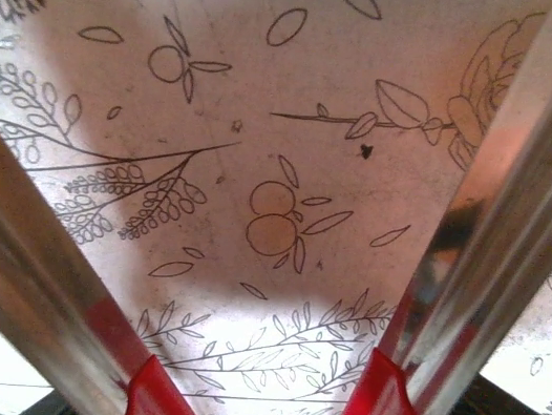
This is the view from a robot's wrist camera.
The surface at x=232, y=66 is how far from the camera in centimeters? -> 6.7
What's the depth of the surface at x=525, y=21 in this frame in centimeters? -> 6.9
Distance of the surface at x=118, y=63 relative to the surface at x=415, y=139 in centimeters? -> 5.3
